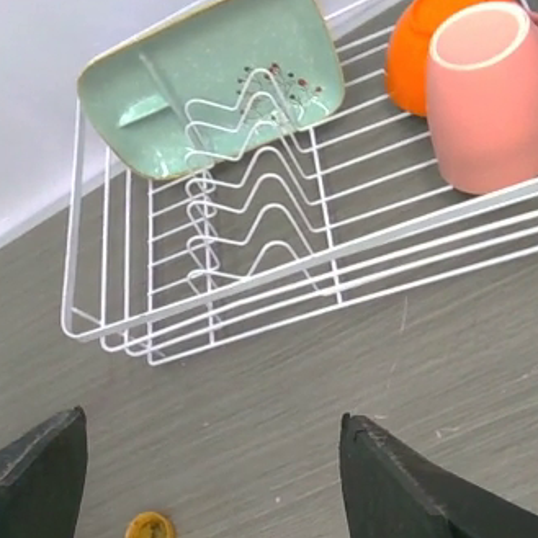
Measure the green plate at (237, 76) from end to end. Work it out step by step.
Actual size ≈ 21.8 cm
Endpoints: (104, 137), (328, 33)
Size in the image = √((328 − 104)² + (137 − 33)²) = 247 px
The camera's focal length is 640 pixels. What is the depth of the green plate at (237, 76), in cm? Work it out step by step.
Depth = focal length × actual size ÷ size in the image = 640 × 21.8 ÷ 247 = 56.5 cm
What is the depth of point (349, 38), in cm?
61.5
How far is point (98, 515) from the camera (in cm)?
53.8
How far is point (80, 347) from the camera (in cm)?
62.9
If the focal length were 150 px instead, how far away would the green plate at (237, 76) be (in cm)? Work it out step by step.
Depth = focal length × actual size ÷ size in the image = 150 × 21.8 ÷ 247 = 13.2 cm
